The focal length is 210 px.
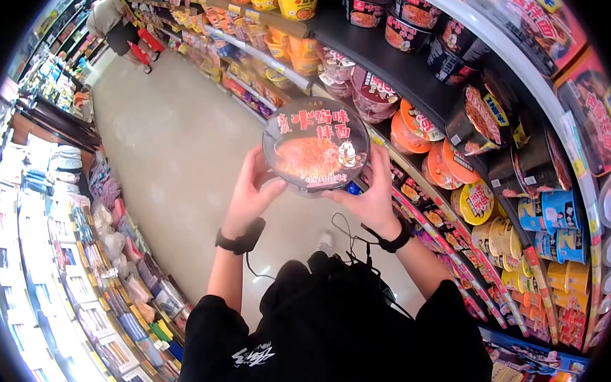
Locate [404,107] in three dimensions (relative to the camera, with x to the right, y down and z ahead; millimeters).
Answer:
(246, -212, 462)

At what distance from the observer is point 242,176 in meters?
0.317

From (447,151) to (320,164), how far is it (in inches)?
15.20

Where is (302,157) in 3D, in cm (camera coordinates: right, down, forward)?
(-0.4, -4.4, 27.7)

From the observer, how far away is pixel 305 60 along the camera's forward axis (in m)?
0.621

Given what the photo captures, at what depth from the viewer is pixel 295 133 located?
28.8 centimetres

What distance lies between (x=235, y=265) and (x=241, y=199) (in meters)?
0.126

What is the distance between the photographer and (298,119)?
29.5 centimetres

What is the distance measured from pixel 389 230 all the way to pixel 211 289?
1.064 feet

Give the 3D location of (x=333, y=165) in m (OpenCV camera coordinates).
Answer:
(0.036, -0.033, 0.272)

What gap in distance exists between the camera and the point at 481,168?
0.387m

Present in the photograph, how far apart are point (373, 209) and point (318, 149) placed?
0.388 feet

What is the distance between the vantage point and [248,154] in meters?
0.319

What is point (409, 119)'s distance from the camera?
1.526ft

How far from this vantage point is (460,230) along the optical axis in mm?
618

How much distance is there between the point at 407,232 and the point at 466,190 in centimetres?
39.8

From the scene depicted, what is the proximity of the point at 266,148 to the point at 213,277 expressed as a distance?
0.243 m

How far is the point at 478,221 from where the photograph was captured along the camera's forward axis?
505 mm
